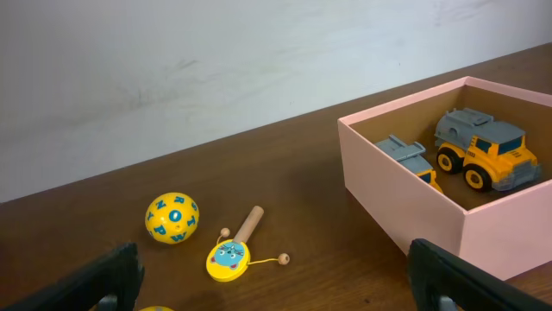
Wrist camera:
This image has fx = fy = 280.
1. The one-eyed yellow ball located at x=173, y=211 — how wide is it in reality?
61 millimeters, roughly.
